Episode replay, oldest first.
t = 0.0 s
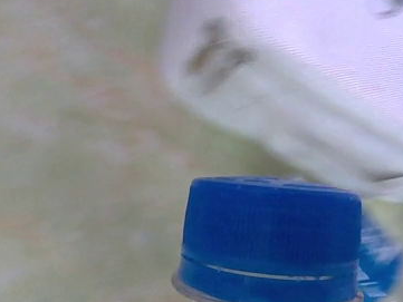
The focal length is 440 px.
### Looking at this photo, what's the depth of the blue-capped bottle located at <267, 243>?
~3.0 inches.

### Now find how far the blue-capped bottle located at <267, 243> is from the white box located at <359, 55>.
~8.4 inches.

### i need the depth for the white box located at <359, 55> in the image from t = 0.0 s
~10.1 inches.

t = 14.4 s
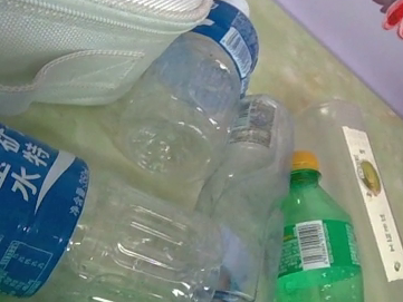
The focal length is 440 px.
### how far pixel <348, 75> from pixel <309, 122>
~7.5 inches.

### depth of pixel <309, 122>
~13.9 inches.

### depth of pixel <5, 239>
~6.4 inches.

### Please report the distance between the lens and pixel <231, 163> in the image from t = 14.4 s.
~10.6 inches.

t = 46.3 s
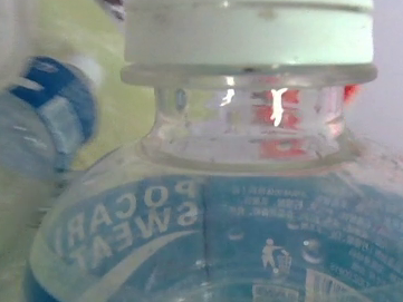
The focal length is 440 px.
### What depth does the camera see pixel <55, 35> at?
~14.6 inches.

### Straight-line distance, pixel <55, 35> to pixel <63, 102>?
~5.1 inches.

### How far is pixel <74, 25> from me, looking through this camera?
~15.5 inches.

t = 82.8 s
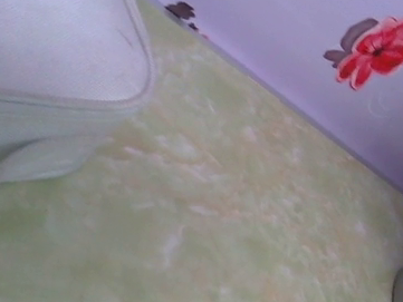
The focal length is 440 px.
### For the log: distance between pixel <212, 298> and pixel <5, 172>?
~6.7 inches.

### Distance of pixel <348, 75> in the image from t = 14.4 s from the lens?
~20.1 inches.

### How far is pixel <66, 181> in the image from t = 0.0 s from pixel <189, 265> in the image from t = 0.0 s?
~7.3 inches.

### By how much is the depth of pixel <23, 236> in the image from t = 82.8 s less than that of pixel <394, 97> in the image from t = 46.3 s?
8.0 inches.

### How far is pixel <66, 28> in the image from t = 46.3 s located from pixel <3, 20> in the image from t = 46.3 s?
~7.1 inches.

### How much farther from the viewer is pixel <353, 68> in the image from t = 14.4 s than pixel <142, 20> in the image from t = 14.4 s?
~14.0 inches.

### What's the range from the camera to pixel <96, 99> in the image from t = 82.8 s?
~9.0 inches.

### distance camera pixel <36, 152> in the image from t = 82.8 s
~9.6 inches.

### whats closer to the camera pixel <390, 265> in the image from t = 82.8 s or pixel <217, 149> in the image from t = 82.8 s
Pixel <217, 149> in the image from t = 82.8 s.

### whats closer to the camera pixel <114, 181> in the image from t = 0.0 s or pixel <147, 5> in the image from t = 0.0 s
Pixel <114, 181> in the image from t = 0.0 s.

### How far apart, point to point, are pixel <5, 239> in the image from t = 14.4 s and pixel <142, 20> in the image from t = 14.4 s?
~4.3 inches.

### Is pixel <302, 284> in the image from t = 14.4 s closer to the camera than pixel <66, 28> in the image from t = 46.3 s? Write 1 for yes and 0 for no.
1

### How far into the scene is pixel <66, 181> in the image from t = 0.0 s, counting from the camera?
~10.1 inches.

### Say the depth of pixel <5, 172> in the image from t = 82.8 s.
~9.6 inches.

